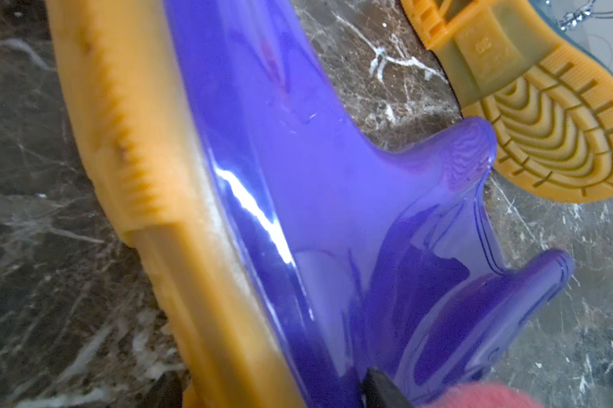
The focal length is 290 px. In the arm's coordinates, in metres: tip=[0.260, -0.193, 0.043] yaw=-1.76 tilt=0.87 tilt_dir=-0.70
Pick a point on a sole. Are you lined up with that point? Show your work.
Sole: pixel (574, 152)
Going straight down, the gripper lands at: (229, 367)
Gap right in the picture ~ 0.254 m
Gap up in the picture ~ 0.129 m
Picture right, in the arm's axes = (cos(yaw), sin(yaw)) = (cos(-1.76), sin(-1.76)) = (-0.188, -0.982)
Picture up, in the arm's axes = (-sin(yaw), cos(yaw)) = (0.982, -0.188)
Move = gap right * picture right + gap up * picture up = 0.254 * (-0.188, -0.982) + 0.129 * (0.982, -0.188) = (0.079, -0.274) m
New position = tip + move = (0.260, -0.193) + (0.079, -0.274) = (0.339, -0.467) m
Distance to move = sqrt(0.079**2 + (-0.274)**2) = 0.285 m
Lined up (within 0.02 m)? 0.285 >= 0.02, so no
